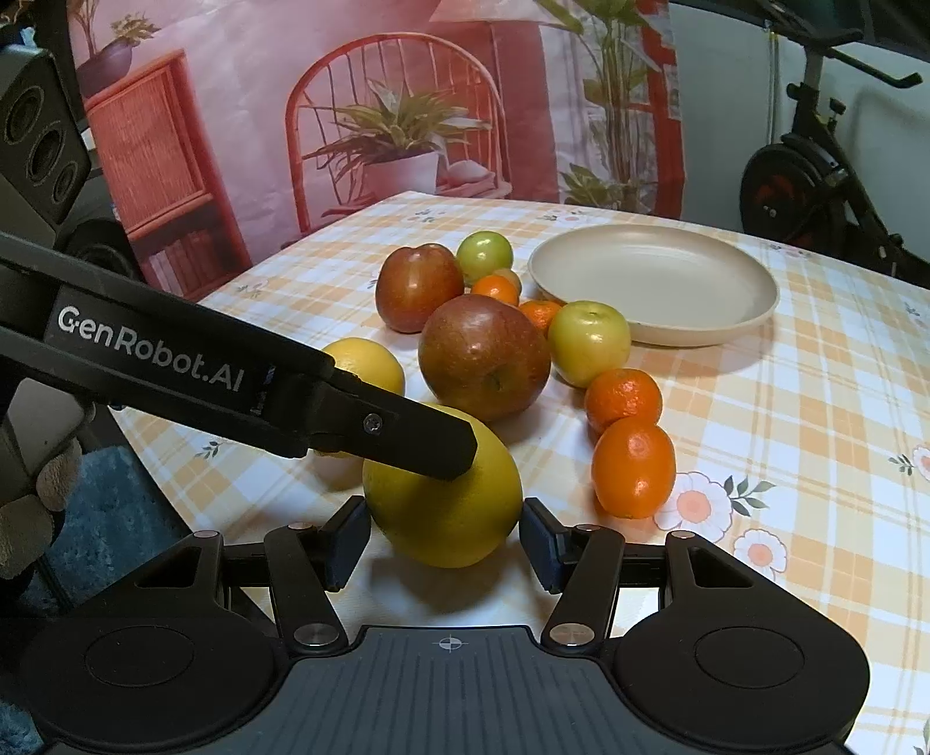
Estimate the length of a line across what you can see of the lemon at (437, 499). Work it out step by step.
Real size: about 4.7 cm
Edge pixels: (387, 538), (505, 447)
Apparent size = sqrt((505 - 387)^2 + (538 - 447)^2) = 149 px
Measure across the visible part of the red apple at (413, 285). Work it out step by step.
Real size: about 6.7 cm
Edge pixels: (379, 315), (451, 252)
Apparent size = sqrt((451 - 379)^2 + (315 - 252)^2) = 96 px
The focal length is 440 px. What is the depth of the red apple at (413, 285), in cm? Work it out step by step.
Distance = focal length * real size / apparent size = 440 * 6.7 / 96 = 30.7 cm
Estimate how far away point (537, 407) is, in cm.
23.0
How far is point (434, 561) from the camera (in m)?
0.132
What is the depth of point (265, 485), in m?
0.219
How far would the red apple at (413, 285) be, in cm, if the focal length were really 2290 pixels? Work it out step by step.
Distance = focal length * real size / apparent size = 2290 * 6.7 / 96 = 159.8 cm
